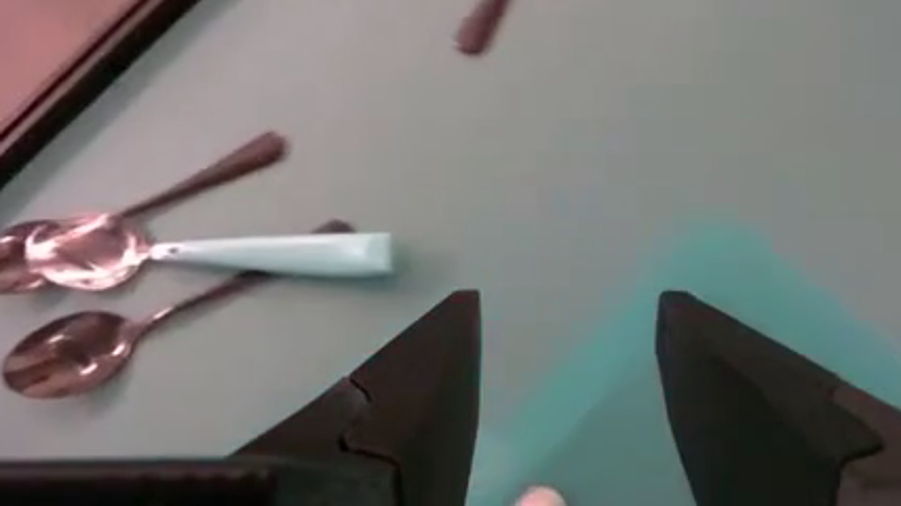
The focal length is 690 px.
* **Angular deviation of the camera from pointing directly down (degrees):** 24°
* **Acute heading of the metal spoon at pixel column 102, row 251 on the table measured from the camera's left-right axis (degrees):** 3°
